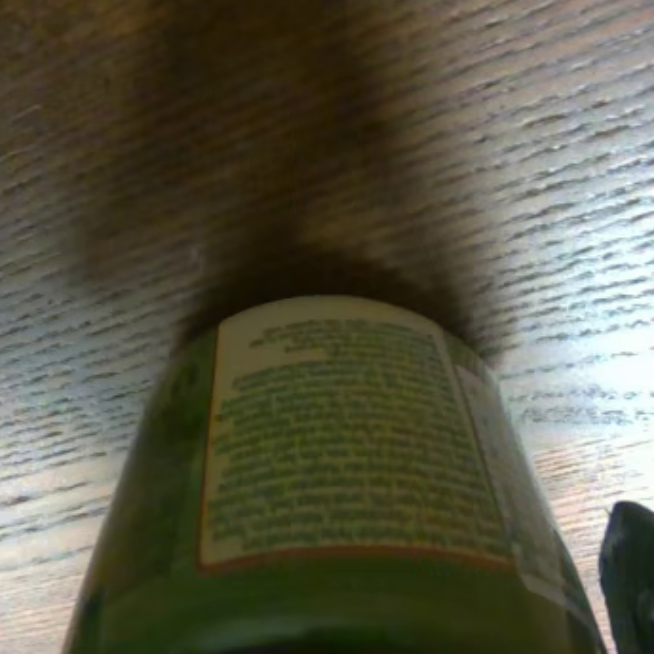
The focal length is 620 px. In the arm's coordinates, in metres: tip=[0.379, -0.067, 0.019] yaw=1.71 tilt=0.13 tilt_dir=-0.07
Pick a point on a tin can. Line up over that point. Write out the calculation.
Tin can: pixel (331, 523)
Going straight down, the gripper lands at: (289, 413)
Offset right in the picture ≈ 0.005 m
Offset up in the picture ≈ 0.030 m (measured parallel to the ground, though from here the point appears below the landing spot)
Picture right, in the arm's axes = (cos(yaw), sin(yaw)) = (cos(1.71), sin(1.71)) = (-0.139, 0.990)
Picture up, in the arm's axes = (-sin(yaw), cos(yaw)) = (-0.990, -0.139)
Move = offset right × picture right + offset up × picture up = 0.005 × (-0.139, 0.990) + 0.030 × (-0.990, -0.139) = (-0.030, 0.001) m
Target = tip + move = (0.379, -0.067) + (-0.030, 0.001) = (0.349, -0.066) m
Length of the move = √((-0.030)² + 0.001²) = 0.030 m
Lined up to begin with (within 0.02 m)? 0.030 ≥ 0.02, so no
